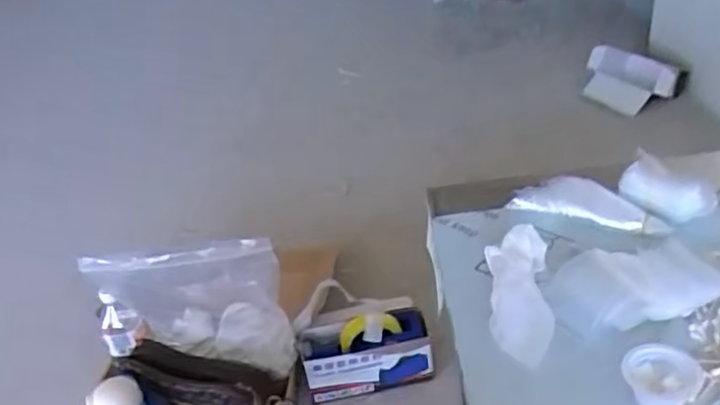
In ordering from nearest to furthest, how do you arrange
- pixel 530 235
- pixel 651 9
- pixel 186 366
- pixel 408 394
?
pixel 530 235 < pixel 186 366 < pixel 408 394 < pixel 651 9

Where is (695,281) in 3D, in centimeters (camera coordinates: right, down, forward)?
(28.5, 6.7, 58.4)

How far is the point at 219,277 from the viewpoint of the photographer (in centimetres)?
98.6

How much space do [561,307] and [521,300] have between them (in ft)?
0.150

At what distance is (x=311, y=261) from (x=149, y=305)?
1.318 feet

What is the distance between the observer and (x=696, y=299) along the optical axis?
1.890 ft

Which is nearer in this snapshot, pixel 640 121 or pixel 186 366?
pixel 186 366

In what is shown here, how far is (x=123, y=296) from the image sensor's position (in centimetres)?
104.5

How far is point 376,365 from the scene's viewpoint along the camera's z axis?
111.2 cm

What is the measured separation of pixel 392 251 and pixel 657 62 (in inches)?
35.28

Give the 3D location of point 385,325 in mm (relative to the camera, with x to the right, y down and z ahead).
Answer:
(42, 197, 1103)

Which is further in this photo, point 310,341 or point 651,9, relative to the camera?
point 651,9

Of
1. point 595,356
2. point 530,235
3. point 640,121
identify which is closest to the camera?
point 595,356

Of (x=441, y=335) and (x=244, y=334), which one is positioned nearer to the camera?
(x=244, y=334)

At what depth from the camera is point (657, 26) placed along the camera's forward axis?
2.240 meters

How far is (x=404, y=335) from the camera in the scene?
43.00 inches

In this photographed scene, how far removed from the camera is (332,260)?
1359mm

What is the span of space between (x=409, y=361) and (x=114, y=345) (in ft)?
1.587

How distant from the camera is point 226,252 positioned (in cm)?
94.3

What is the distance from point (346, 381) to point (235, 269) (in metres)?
0.294

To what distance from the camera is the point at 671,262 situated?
1.961 ft

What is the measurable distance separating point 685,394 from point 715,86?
1.446 metres

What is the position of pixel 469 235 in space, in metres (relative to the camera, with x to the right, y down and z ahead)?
(0.115, 0.035, 0.719)
